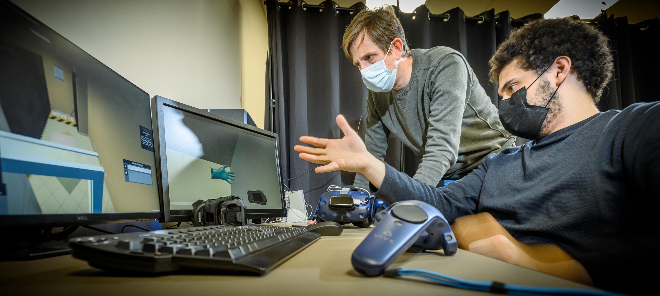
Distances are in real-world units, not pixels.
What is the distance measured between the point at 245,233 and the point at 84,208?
0.26 metres

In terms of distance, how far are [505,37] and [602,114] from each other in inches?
77.9

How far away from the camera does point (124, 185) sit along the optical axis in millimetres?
604

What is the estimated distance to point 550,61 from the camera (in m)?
0.88

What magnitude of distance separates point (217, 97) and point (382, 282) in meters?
1.42

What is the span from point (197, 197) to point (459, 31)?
228 cm

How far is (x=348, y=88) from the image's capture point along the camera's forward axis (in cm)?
219

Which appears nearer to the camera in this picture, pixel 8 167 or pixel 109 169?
pixel 8 167

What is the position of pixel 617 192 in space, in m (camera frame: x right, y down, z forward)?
(0.59, 0.09, 0.60)

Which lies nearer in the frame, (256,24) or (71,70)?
(71,70)

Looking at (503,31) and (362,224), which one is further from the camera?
(503,31)

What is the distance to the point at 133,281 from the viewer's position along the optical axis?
0.30 m

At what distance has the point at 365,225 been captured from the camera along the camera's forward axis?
113cm

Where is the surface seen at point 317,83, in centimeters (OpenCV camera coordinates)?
(-9, -47, 214)

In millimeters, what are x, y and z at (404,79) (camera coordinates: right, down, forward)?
(371, -342, 1476)

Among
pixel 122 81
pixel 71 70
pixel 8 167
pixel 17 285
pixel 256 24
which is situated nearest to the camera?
pixel 17 285

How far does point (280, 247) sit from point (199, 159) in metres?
0.54

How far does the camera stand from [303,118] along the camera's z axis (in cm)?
205

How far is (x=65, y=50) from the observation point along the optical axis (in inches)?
19.1

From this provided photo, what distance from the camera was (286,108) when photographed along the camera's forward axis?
2.12 metres

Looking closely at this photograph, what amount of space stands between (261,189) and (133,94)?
1.70 ft

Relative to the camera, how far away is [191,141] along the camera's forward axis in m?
0.84

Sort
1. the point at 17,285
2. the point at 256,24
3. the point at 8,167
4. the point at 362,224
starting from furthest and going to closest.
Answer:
1. the point at 256,24
2. the point at 362,224
3. the point at 8,167
4. the point at 17,285
